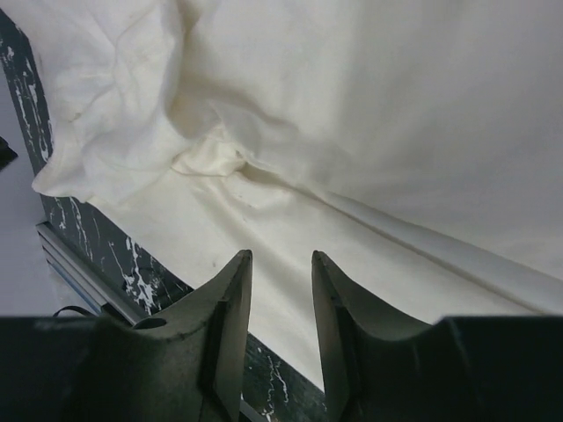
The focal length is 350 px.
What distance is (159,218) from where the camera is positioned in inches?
10.96

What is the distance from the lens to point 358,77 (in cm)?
13.7

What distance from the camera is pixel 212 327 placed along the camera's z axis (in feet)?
0.24

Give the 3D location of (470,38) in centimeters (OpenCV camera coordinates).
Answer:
(6.0, -5.7, 11.0)

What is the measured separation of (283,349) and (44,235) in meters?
0.49

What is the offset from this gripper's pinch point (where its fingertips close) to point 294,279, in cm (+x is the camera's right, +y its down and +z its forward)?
(0.7, 1.7, 4.6)

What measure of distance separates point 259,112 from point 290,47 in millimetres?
32

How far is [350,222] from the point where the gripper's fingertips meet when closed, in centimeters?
3.8

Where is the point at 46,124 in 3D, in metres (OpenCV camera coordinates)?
(-0.259, -0.098, 0.369)

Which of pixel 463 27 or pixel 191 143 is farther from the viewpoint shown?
pixel 191 143

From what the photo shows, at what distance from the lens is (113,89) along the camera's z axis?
230 mm

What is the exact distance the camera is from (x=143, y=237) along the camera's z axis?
29.5 centimetres

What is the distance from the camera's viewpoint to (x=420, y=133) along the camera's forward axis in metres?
0.13

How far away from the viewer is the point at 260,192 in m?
0.18

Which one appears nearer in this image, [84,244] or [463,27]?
[463,27]

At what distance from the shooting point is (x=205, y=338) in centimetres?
6.5

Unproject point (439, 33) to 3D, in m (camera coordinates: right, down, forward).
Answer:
(0.052, -0.061, 0.115)

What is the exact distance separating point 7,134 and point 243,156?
442 millimetres

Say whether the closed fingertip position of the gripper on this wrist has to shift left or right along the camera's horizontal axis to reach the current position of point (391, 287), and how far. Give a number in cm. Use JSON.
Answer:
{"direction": "right", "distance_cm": 5.1}

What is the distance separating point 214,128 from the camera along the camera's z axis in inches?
6.48

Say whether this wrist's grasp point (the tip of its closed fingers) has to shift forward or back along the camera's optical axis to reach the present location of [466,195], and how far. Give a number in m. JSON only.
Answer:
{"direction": "back", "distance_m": 0.023}

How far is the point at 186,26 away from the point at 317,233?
12.2 centimetres

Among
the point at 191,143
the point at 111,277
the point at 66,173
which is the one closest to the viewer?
the point at 191,143

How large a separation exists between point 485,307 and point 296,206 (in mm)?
93

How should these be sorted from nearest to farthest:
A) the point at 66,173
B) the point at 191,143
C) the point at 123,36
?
the point at 191,143 → the point at 123,36 → the point at 66,173

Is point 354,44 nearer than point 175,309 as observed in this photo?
No
